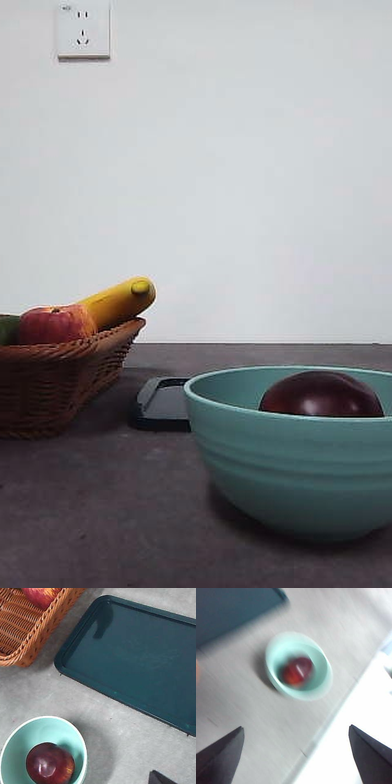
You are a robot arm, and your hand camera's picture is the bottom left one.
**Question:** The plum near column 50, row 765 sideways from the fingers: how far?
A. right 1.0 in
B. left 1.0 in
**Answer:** B

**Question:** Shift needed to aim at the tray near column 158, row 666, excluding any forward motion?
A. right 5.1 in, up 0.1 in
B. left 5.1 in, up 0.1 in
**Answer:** A

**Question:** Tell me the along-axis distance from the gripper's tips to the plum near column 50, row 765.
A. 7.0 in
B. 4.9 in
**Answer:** A

